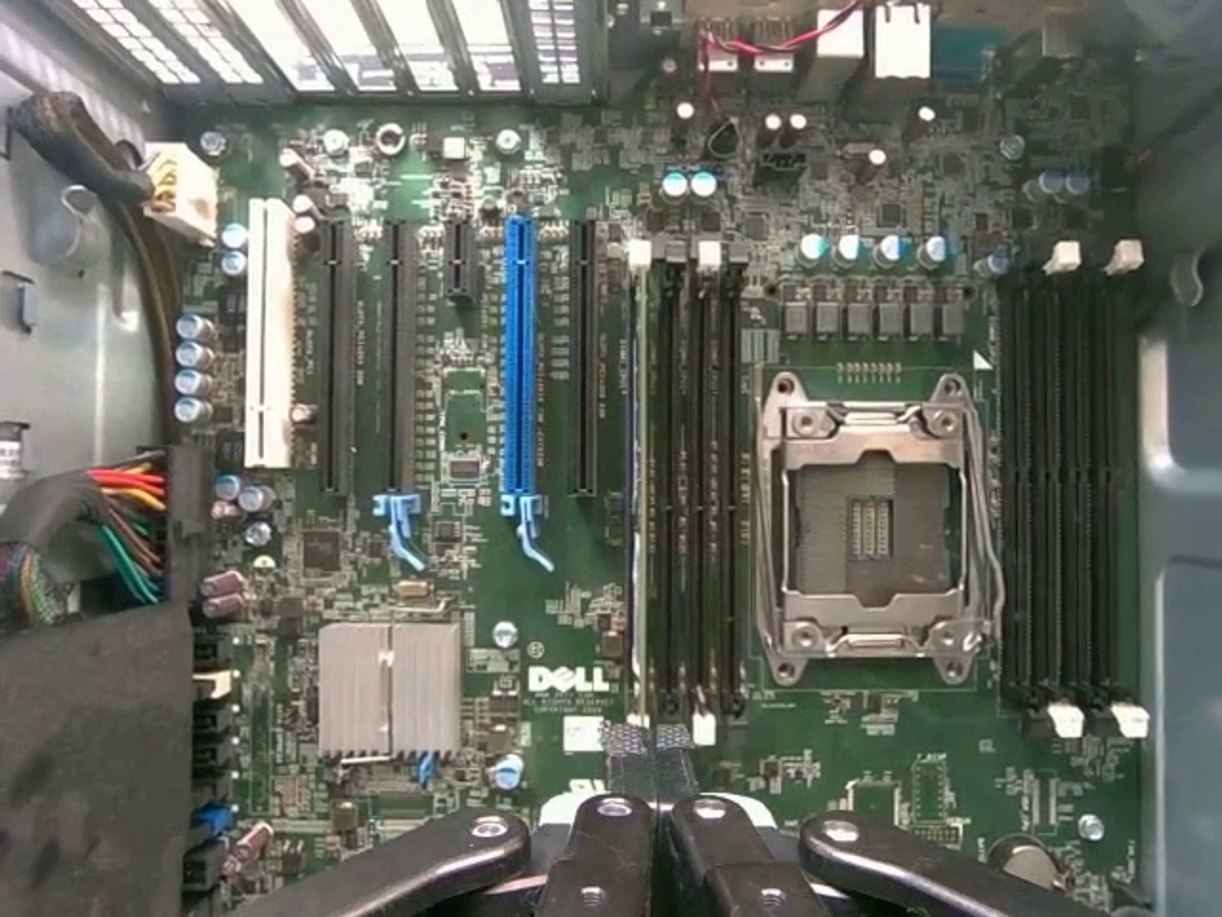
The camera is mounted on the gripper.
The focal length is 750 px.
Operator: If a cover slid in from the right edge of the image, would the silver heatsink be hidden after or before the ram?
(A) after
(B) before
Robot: (A) after
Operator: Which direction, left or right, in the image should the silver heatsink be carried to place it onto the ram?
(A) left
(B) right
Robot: (B) right
